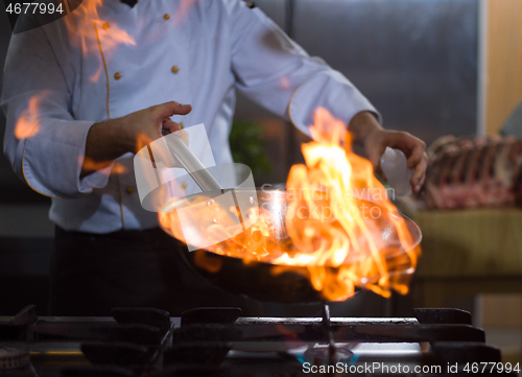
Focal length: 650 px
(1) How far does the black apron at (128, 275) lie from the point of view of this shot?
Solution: Roughly 1060 millimetres from the viewpoint.
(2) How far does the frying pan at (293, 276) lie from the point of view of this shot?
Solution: Roughly 747 millimetres from the viewpoint.
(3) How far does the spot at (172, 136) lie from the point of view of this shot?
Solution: Roughly 829 millimetres from the viewpoint.
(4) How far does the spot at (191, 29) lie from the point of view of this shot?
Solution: Roughly 1075 millimetres from the viewpoint.
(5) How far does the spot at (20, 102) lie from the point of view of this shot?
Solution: Roughly 928 millimetres from the viewpoint.
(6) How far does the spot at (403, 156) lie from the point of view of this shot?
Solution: Roughly 961 millimetres from the viewpoint.
